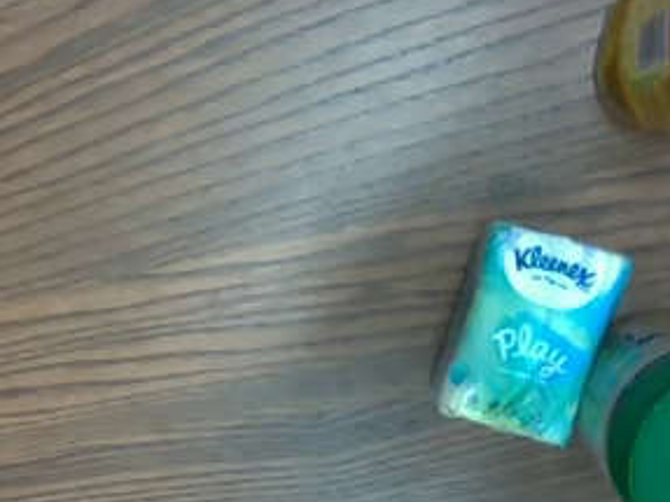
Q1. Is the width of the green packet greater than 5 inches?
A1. Nope.

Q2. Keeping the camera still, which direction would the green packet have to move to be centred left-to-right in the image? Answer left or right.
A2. Left.

